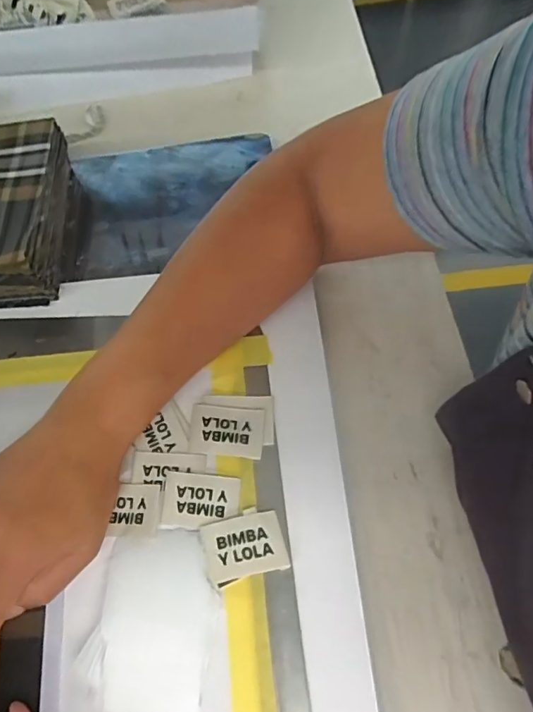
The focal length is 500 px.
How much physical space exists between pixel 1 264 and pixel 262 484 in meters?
0.235

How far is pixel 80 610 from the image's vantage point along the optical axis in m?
0.272

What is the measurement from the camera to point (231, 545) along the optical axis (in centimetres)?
29.2

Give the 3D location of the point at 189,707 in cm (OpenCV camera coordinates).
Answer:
(-4.2, 19.1, 25.3)

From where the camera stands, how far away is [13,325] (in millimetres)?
376

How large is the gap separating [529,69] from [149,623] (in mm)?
328

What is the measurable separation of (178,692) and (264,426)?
163 mm

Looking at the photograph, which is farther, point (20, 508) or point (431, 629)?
point (431, 629)

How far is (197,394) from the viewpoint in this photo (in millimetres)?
345

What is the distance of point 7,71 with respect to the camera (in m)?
0.491

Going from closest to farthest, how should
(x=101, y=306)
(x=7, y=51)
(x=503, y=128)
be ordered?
(x=503, y=128), (x=101, y=306), (x=7, y=51)

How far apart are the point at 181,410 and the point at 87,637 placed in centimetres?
15.0

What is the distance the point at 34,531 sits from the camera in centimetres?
24.7

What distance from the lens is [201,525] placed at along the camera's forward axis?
0.987 ft

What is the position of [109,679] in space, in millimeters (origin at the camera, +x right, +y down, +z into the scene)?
(-88, 181, 256)

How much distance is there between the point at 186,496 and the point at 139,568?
0.169 ft

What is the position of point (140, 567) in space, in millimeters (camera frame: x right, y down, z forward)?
(-77, 128, 283)

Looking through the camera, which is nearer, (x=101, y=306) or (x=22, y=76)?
(x=101, y=306)

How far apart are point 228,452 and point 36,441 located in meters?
0.119

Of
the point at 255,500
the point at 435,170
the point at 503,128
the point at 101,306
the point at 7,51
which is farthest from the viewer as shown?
the point at 7,51

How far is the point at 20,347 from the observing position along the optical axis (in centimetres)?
36.8

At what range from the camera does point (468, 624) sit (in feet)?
0.973

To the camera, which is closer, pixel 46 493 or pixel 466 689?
pixel 46 493
